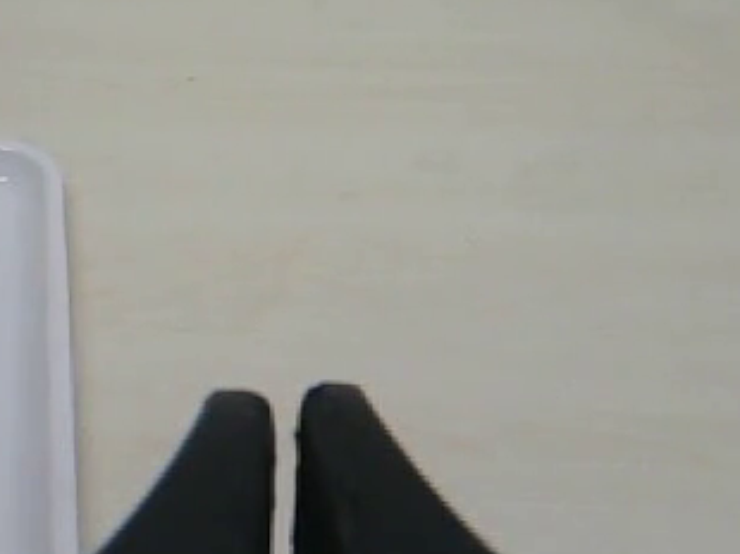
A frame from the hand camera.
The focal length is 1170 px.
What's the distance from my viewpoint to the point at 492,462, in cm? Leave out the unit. 38.3
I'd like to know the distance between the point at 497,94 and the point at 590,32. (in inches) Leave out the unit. 3.5
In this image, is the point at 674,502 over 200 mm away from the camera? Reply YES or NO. YES
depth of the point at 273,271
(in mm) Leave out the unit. 445
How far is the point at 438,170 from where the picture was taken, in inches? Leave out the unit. 20.0
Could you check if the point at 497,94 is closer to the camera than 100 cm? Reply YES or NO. YES
